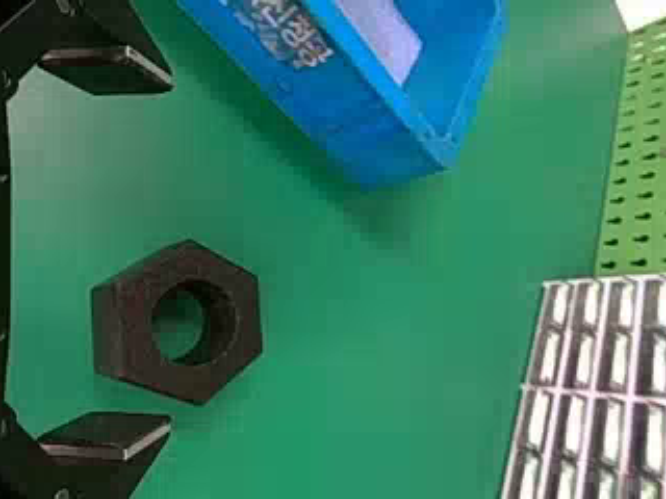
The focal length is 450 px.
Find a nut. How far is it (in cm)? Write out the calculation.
Pixel: (234, 344)
Edge pixels: (176, 244), (176, 398)
Size in pixels = 398 - 244 = 154 px
Actual size: about 8.7 cm
Depth = focal length * actual size / size in pixels = 450 * 8.7 / 154 = 25.4 cm
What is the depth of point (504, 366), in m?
0.572
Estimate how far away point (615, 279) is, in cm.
59.2
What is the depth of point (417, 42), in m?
0.504
